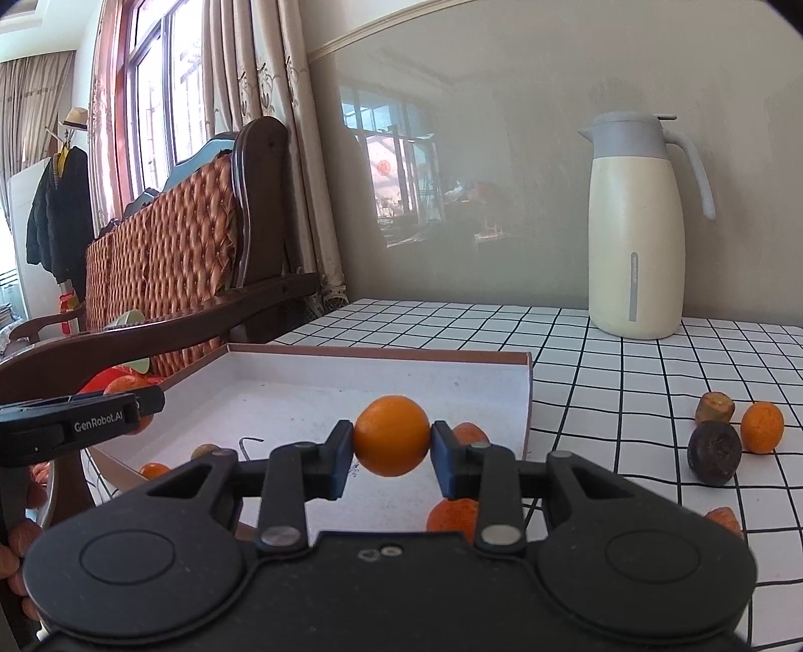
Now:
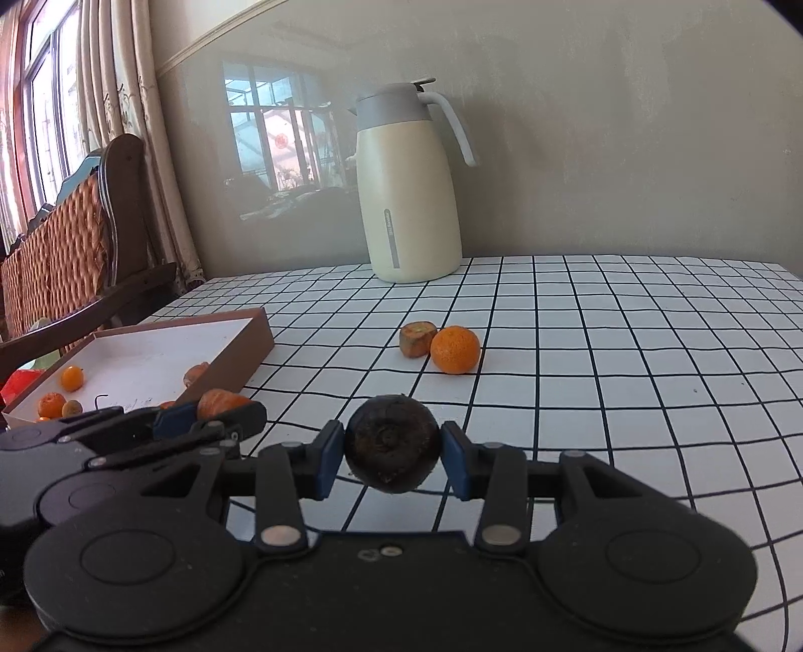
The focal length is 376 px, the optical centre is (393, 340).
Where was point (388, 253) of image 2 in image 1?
[625, 302]
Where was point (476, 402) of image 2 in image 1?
[790, 485]
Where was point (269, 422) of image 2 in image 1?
hidden
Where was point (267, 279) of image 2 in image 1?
[445, 310]
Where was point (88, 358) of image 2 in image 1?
[218, 376]
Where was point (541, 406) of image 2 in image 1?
out of view
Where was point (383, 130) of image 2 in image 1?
[633, 162]
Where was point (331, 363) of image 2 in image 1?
[625, 435]
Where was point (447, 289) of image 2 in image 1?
[684, 351]
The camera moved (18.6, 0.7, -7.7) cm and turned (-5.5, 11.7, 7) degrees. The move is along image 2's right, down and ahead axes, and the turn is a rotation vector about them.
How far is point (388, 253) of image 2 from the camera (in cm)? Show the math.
Match in image 1: (625, 302)
Lens distortion: too large to triangulate
Estimated depth ≈ 48.9 cm
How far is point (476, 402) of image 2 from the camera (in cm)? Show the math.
Match in image 1: (790, 485)
Lens distortion: too large to triangulate
Estimated depth ≈ 26.0 cm
